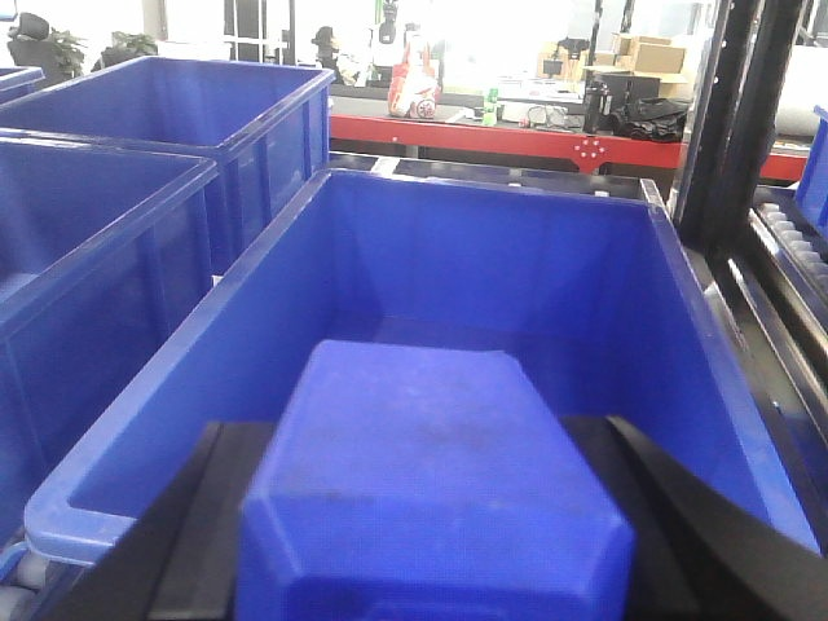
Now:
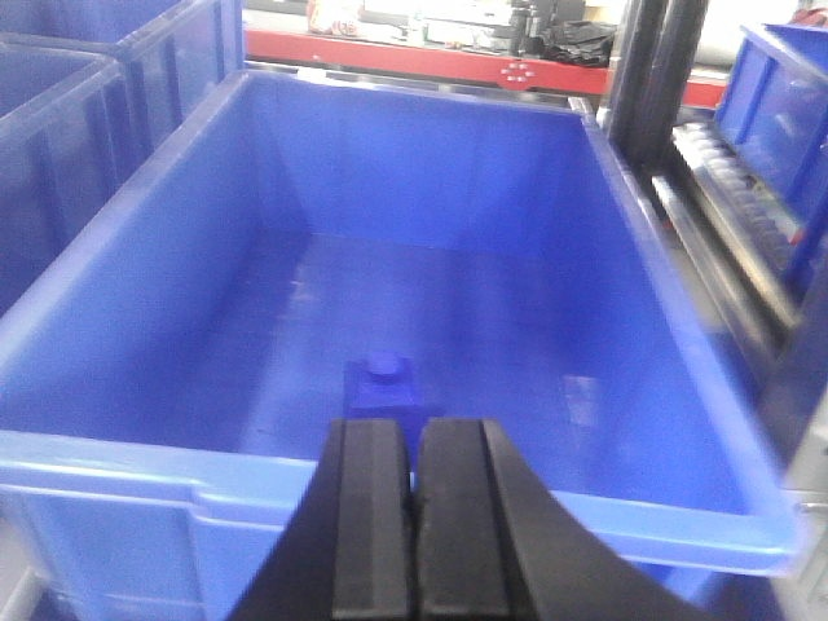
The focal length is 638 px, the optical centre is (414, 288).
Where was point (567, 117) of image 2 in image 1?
[634, 208]
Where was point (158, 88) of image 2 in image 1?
[250, 177]
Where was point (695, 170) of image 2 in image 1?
[774, 252]
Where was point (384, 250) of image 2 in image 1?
[453, 332]
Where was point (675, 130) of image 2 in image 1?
[752, 210]
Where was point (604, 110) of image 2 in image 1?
[676, 192]
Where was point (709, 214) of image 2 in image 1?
[790, 298]
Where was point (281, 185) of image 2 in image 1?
[357, 271]
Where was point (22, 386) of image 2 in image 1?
[122, 467]
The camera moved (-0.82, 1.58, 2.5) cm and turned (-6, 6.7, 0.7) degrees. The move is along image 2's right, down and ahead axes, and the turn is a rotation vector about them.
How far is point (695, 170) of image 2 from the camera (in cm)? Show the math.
In image 1: (774, 252)
Lens distortion: small
Corrected for the turn = (774, 252) rotated by (6, -6.7, -0.7) degrees = (684, 184)
Parallax in y = 184 − 170 = 14 px
Pixels from centre = 184 − 288 = -104 px
Depth = (focal length × move down − pixels from centre × move ahead) ÷ parallax = (638 × 1.58 − (-104) × 2.5) ÷ 14 = (1008.04 − (-260)) ÷ 14 = 1268.04 ÷ 14 = 90.6 cm
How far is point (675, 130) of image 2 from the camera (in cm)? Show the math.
In image 1: (752, 210)
Lens distortion: small
Corrected for the turn = (752, 210) rotated by (6, -6.7, -0.7) degrees = (665, 143)
Parallax in y = 143 − 130 = 13 px
Pixels from centre = 143 − 288 = -145 px
Depth = (focal length × move down − pixels from centre × move ahead) ÷ parallax = (638 × 1.58 − (-145) × 2.5) ÷ 13 = (1008.04 − (-362.5)) ÷ 13 = 1370.54 ÷ 13 = 105.4 cm
